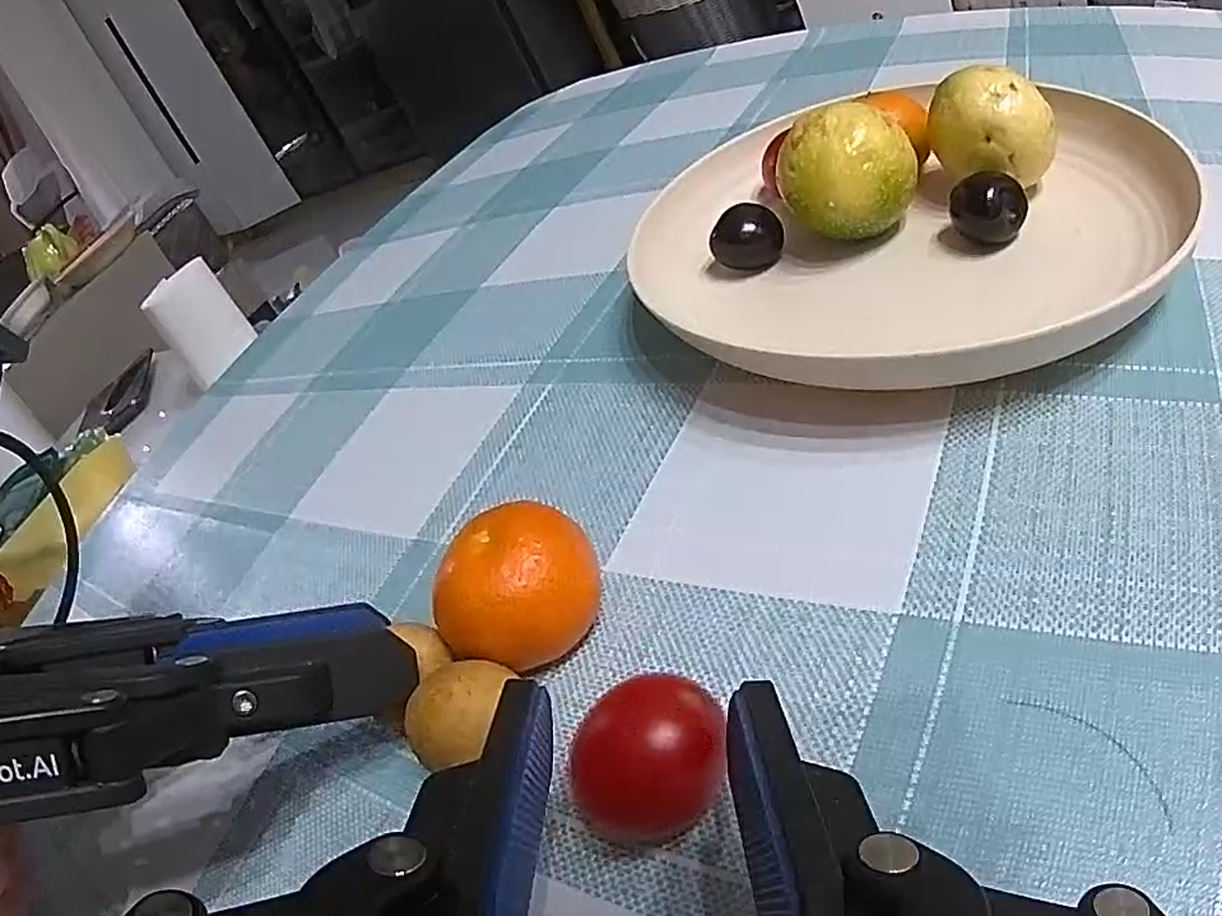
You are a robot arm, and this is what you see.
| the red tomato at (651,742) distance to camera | 5 inches |
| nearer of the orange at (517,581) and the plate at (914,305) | the orange |
